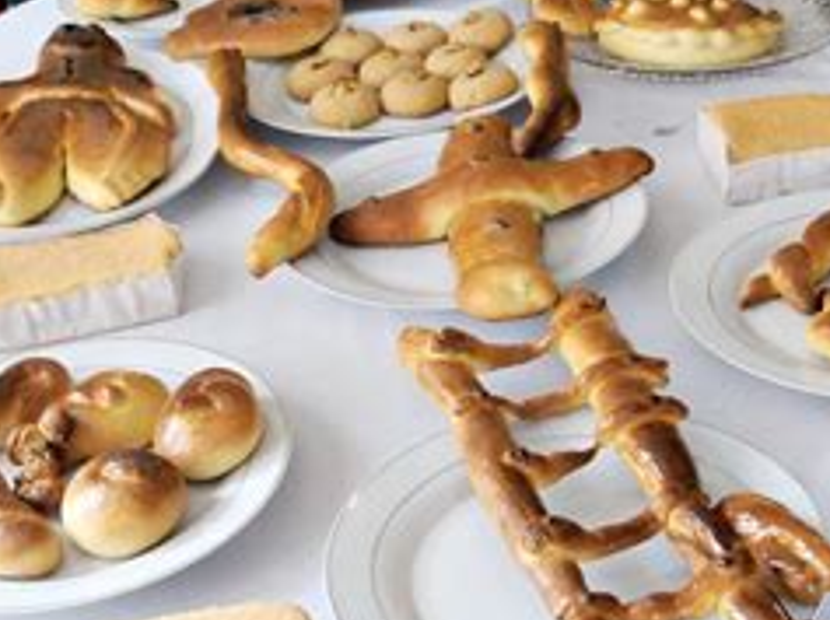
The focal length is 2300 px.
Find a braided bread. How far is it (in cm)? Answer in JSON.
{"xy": [271, 166], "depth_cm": 167.7}
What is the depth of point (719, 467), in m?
1.378
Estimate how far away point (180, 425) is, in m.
1.382
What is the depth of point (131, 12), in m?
2.001
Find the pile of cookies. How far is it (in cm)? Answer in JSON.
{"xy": [404, 71], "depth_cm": 183.5}
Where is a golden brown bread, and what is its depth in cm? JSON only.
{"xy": [492, 211], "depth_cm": 159.0}
